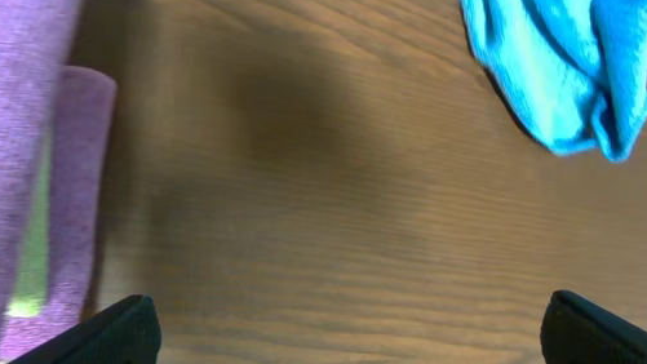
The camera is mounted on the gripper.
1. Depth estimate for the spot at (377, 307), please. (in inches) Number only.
9.4
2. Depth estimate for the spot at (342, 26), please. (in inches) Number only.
10.5
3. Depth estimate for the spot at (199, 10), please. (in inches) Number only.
9.1
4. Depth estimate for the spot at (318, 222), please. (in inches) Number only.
9.2
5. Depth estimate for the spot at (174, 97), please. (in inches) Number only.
8.6
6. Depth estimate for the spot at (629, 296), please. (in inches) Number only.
12.5
